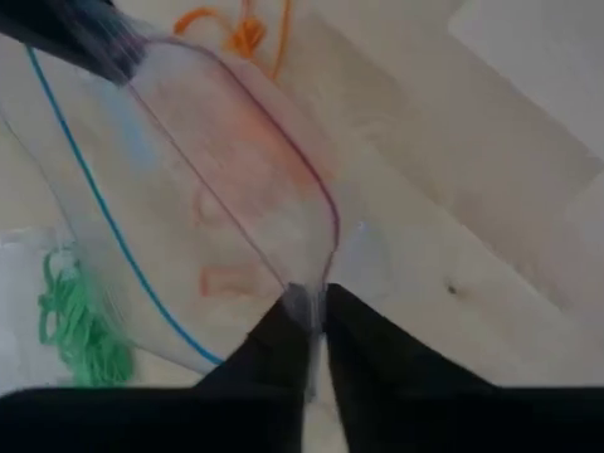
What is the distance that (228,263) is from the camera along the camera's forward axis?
31.1cm

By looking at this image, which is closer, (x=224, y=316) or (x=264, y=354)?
(x=264, y=354)

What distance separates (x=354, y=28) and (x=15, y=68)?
0.269 meters

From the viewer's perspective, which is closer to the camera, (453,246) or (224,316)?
(453,246)

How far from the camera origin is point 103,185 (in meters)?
0.318

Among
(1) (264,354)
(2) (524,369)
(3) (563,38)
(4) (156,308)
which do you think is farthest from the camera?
(4) (156,308)

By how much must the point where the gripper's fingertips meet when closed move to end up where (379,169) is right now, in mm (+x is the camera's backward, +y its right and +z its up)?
(-177, 48, 60)

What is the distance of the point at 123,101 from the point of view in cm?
30.7

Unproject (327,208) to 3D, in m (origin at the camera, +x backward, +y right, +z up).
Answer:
(-0.295, 0.018, 0.013)

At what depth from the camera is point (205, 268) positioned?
31.4cm

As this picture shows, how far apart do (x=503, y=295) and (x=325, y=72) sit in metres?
0.197

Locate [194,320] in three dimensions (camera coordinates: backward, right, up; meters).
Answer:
(-0.321, -0.086, -0.075)

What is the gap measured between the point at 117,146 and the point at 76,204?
0.061m

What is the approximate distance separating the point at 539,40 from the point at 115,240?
0.333 metres

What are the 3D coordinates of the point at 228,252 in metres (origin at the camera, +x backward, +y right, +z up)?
(-0.309, -0.057, -0.020)

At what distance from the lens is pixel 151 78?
0.301 meters

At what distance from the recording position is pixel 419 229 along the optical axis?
0.943 ft

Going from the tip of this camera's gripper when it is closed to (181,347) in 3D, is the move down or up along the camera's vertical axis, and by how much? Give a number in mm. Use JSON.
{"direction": "down", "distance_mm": 79}

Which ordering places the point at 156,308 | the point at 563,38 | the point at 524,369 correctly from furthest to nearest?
1. the point at 156,308
2. the point at 524,369
3. the point at 563,38

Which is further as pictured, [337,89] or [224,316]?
[224,316]

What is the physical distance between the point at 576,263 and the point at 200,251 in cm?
26.3

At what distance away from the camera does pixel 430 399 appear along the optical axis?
1.93 inches

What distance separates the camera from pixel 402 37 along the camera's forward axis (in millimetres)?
274

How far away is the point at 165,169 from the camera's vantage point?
1.012 ft

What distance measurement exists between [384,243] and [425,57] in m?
0.128

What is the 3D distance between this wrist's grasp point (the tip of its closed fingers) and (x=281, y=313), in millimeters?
27

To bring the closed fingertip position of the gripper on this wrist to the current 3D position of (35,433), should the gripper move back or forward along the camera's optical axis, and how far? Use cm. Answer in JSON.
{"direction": "back", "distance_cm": 7.5}
